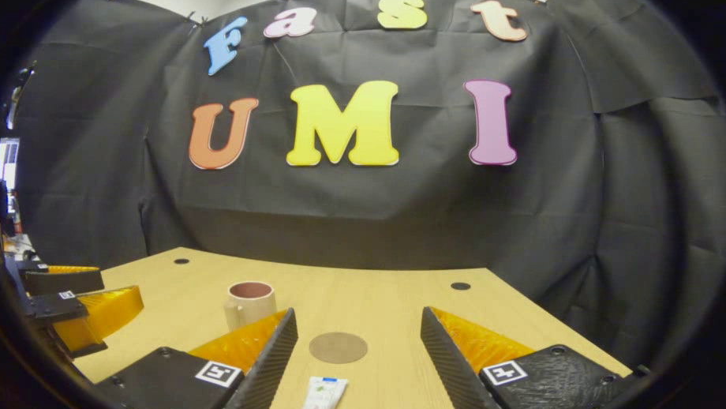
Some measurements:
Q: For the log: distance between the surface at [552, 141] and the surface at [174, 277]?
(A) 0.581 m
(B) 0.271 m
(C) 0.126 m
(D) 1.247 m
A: D
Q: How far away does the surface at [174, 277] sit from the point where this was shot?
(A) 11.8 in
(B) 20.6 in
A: B
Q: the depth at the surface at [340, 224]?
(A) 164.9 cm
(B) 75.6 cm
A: B
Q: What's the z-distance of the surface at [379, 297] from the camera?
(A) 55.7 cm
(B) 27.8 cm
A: A
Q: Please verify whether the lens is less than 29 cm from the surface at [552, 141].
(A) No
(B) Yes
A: A
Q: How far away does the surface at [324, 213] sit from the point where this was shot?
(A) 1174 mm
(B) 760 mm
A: B
